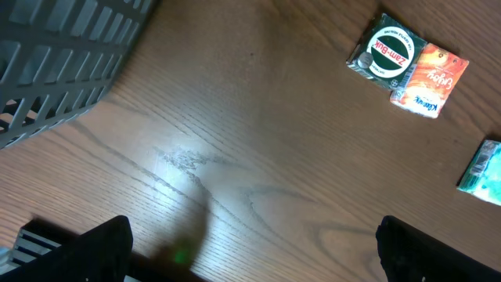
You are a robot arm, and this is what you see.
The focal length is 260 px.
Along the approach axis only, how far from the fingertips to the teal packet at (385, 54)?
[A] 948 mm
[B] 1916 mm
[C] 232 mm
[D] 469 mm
[C]

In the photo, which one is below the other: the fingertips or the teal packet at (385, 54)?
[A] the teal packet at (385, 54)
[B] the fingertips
[B]

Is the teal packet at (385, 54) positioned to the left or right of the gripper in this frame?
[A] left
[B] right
[B]

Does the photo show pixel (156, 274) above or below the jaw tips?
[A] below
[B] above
[A]

